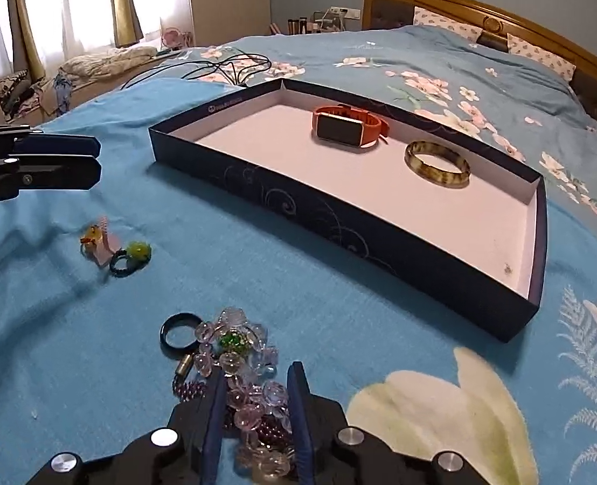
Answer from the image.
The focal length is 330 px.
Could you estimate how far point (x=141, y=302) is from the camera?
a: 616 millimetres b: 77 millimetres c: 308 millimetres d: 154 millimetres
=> d
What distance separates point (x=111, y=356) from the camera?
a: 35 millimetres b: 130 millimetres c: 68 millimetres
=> b
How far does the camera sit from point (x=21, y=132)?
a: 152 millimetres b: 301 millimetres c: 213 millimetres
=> a
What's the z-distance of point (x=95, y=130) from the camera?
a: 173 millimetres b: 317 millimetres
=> b
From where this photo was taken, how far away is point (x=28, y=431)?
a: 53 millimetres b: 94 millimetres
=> b
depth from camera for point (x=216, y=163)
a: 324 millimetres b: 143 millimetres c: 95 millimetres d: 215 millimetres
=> d
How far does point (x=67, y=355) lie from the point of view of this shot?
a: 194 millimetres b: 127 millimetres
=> b
